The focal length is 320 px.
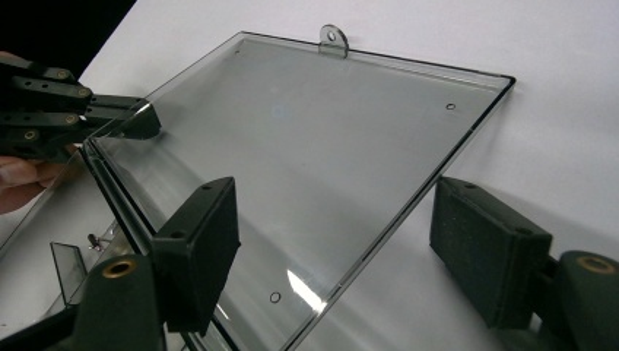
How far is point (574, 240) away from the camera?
8.8 cm

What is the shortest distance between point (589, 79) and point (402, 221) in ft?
0.249

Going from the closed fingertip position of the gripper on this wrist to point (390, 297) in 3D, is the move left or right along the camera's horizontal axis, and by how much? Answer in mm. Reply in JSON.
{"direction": "right", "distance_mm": 18}

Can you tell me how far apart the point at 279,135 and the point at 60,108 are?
0.529 feet

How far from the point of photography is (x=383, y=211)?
12.0cm

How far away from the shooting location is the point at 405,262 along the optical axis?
0.355ft

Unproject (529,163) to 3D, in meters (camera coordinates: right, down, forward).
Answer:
(0.071, -0.004, 0.102)

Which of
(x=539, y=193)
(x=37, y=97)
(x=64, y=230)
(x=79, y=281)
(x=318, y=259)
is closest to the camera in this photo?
(x=539, y=193)

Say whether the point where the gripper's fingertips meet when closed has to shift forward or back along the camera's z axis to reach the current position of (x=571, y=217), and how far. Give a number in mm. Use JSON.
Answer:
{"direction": "back", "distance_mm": 22}

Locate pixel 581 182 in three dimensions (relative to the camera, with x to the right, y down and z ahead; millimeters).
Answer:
(80, 2, 92)

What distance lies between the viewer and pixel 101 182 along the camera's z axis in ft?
0.477

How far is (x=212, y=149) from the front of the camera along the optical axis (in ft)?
0.625

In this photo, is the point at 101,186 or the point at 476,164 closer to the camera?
the point at 476,164

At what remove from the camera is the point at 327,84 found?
0.544 ft

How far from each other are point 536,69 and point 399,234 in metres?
0.077

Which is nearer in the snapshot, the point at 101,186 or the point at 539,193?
the point at 539,193

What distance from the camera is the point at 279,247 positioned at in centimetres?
13.5

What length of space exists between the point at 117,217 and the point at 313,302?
0.261ft

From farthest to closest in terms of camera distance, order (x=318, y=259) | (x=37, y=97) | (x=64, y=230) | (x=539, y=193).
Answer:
(x=64, y=230), (x=37, y=97), (x=318, y=259), (x=539, y=193)

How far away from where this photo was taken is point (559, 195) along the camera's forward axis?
3.69 inches

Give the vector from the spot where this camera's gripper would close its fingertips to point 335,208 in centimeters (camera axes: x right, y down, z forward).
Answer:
(0.2, 0.7, 1.9)

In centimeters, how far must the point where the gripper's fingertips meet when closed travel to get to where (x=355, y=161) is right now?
2.9

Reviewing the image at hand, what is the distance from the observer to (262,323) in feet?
0.408

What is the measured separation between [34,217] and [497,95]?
1.236ft

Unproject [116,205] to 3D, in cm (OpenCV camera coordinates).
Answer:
(-7.6, 1.2, 12.4)

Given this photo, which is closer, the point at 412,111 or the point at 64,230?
the point at 412,111

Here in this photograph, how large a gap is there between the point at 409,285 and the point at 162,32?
0.341m
